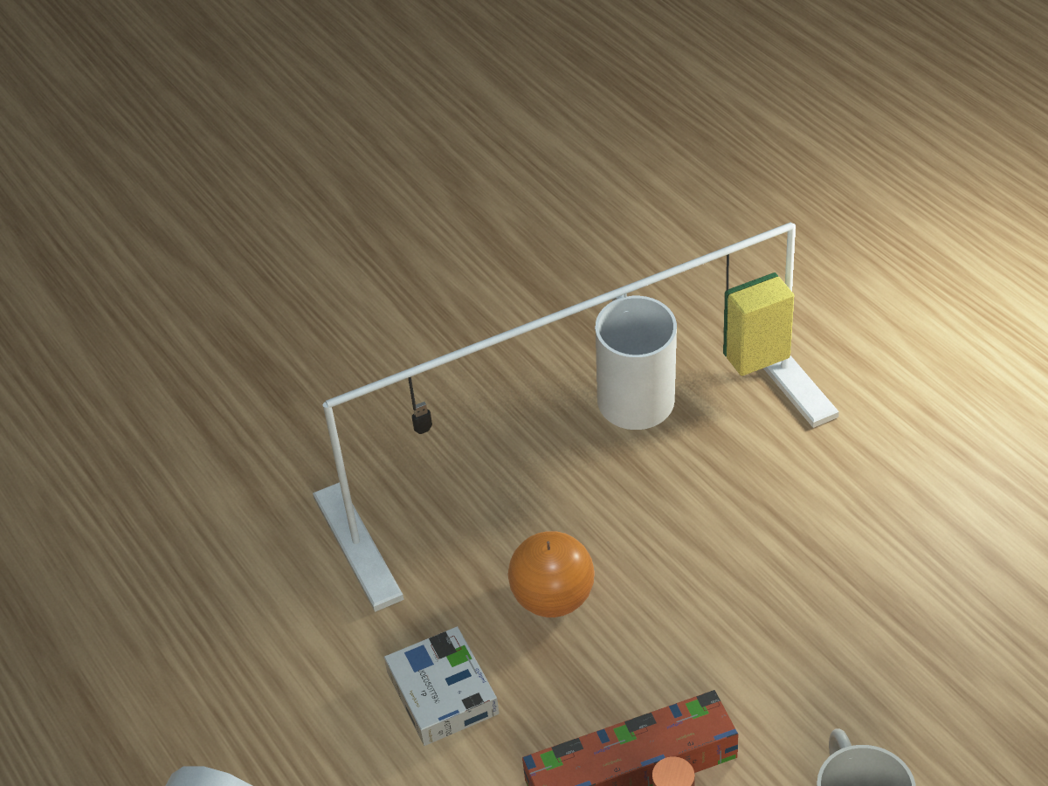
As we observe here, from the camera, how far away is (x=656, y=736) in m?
1.525

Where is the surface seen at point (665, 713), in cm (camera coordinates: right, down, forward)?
(12.2, 27.5, 154.1)

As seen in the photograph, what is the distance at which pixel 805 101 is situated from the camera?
217.9 centimetres

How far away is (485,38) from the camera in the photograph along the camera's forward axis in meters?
2.315

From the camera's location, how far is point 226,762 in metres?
1.582

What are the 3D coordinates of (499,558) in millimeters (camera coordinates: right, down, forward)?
(-24, 159, 1720)

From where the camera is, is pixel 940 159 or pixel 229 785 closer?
pixel 229 785

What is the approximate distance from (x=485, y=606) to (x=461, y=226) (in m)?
0.546

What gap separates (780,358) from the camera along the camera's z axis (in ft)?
5.843

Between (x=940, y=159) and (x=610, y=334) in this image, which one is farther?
(x=940, y=159)

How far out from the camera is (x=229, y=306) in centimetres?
199.4

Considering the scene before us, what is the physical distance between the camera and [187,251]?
2.064 metres

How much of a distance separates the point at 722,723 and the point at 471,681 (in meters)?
0.226

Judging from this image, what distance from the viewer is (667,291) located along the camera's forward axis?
1963 mm

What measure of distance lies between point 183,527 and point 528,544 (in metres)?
0.366

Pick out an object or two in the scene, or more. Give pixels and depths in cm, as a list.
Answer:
- sponge (758, 323): 173.1 cm

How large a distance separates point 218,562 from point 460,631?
267 millimetres
